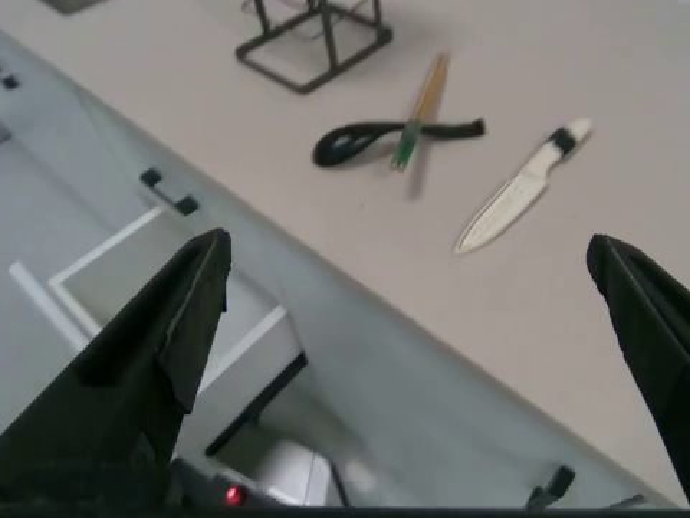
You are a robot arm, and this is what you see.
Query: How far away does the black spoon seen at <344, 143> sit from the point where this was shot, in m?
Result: 0.444 meters.
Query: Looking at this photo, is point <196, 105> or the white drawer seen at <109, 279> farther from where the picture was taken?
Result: The white drawer seen at <109, 279>.
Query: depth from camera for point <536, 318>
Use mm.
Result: 353 millimeters.
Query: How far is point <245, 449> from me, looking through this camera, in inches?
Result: 34.9 inches.
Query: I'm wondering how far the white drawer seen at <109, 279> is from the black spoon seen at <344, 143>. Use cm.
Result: 54.6 centimeters.
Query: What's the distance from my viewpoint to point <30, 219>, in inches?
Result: 59.7 inches.
